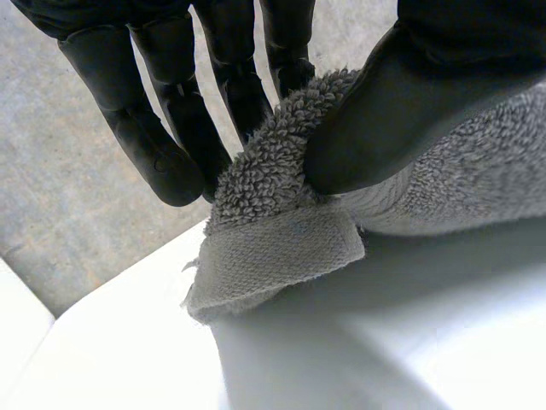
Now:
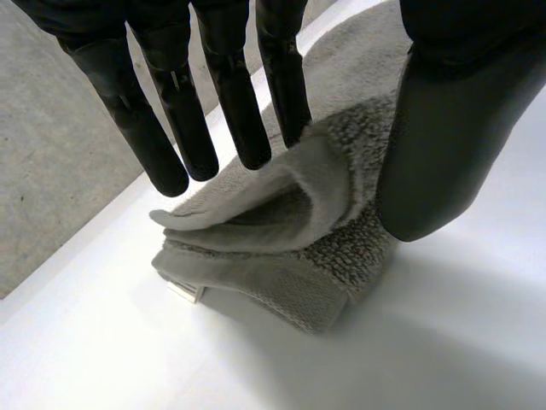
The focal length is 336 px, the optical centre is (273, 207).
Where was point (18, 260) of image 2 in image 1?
[178, 218]
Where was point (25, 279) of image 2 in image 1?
[179, 235]
